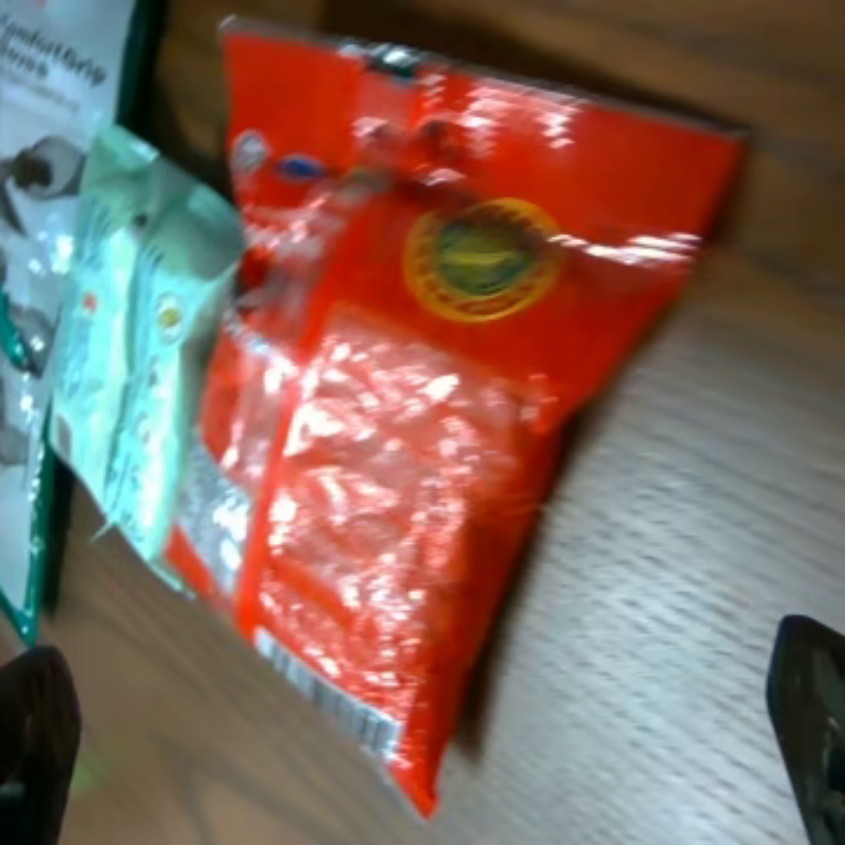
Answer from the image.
Q1. Could you work out how far sideways the hand has to go to line up with the green packet at <158, 226>?
A1. Left by 67 mm

Q2. I want to touch the bag at <43, 69>. How should I move, in my own frame?
A2. Left by 115 mm, up by 73 mm and forward by 190 mm

Q3. Is the gripper going to be short of the red pack at <475, 207> even after moving 200 mm in the direction it points? (Y/N)
A3. N

Q4. Operator question: how far should I jog the arm left/right and up/down to center on the red pack at <475, 207>?
A4. Right by 13 mm and up by 47 mm

Q5. The green packet at <158, 226>: how far above or below the gripper axis, as the wrist camera sees it?
A5. Up by 33 mm

